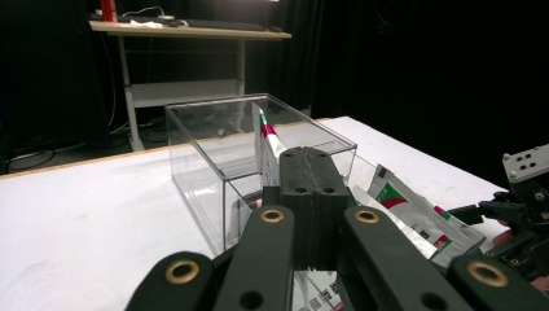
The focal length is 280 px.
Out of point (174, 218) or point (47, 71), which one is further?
point (47, 71)

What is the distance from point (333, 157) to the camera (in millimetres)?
293

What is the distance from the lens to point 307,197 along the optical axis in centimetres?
7.9

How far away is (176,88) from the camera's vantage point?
69.05 inches

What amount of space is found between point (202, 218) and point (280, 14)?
2.031 metres

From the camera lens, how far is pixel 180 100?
179.8 cm

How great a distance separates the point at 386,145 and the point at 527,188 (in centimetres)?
32.5

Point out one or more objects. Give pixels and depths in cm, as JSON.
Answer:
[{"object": "box", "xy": [194, 149], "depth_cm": 27.6}]

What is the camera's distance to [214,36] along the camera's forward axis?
1.416 metres

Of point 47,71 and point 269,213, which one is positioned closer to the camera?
point 269,213

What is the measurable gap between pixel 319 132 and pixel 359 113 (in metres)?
1.224

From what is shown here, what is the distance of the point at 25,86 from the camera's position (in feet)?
4.227

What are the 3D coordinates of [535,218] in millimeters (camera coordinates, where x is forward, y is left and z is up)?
(268, -252, -61)

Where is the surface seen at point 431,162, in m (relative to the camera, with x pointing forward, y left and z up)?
(0.530, -0.302, -0.014)

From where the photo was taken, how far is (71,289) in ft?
0.798

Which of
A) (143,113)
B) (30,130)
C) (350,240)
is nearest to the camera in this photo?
(350,240)

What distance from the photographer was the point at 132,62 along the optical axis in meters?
1.590

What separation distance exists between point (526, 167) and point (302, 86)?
2.155 m
